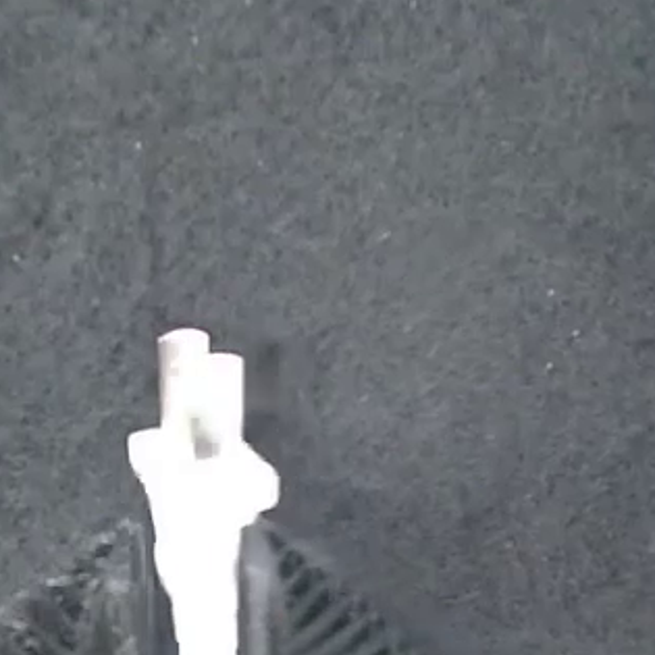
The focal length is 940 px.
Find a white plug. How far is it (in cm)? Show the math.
Position in the image: (206, 483)
Opposite edges: (154, 527), (277, 497)
Span in pixels = √((277 − 154)² + (527 − 497)²) = 127 px
Real span ≈ 1.6 cm
Distance from the camera = focal length × real span / span in pixels = 940 × 1.6 / 127 = 11.8 cm
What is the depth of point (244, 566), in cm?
11.8
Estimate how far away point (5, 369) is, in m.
0.125
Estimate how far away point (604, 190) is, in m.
0.129
